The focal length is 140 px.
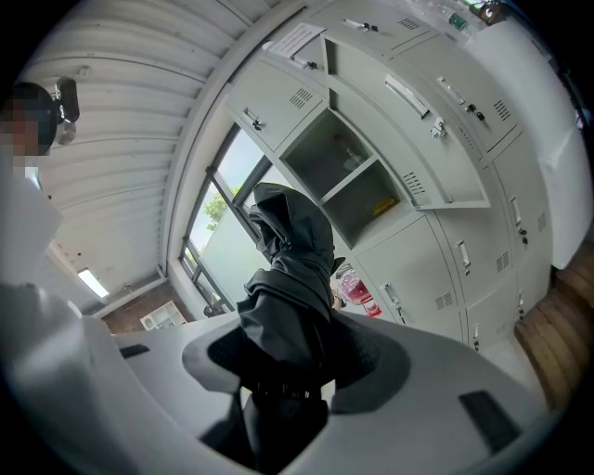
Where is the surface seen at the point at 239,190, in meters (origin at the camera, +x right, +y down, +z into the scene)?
(-0.630, -0.527, 1.475)

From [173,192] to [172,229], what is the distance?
2.668ft

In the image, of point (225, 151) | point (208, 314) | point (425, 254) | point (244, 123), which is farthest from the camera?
point (208, 314)

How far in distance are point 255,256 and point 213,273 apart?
125.9 centimetres

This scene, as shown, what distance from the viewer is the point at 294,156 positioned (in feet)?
1.682

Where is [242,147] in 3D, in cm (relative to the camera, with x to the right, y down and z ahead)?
(-60.6, -103.2, 138.1)

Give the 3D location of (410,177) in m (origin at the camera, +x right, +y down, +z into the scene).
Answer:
(0.297, -0.154, 0.286)

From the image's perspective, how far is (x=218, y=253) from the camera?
207.4cm

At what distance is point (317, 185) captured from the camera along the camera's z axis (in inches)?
30.31

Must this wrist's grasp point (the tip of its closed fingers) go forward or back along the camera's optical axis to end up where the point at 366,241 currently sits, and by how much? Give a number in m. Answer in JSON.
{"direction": "forward", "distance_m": 0.320}

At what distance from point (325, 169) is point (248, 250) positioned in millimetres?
1393

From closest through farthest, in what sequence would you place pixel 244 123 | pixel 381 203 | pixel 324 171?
pixel 244 123 < pixel 381 203 < pixel 324 171

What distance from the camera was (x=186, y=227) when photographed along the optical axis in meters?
2.253

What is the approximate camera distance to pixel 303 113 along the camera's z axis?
0.379m

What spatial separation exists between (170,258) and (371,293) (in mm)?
3799

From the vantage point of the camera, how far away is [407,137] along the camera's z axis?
0.655 ft

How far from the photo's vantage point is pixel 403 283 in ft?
1.311

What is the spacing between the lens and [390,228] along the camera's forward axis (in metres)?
0.382

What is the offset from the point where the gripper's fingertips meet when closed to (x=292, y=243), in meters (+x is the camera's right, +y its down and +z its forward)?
(0.005, -0.048, 0.004)

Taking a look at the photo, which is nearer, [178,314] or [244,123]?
[244,123]

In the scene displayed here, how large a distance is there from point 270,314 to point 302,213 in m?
0.077

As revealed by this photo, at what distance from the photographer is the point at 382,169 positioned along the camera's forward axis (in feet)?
1.518

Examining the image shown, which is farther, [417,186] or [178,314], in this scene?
[178,314]

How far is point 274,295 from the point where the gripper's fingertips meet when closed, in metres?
0.024

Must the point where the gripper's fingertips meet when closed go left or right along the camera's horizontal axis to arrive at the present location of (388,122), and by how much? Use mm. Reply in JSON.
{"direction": "right", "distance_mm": 198}

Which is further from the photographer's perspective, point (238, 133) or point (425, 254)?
point (238, 133)

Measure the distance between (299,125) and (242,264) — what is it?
5.991ft
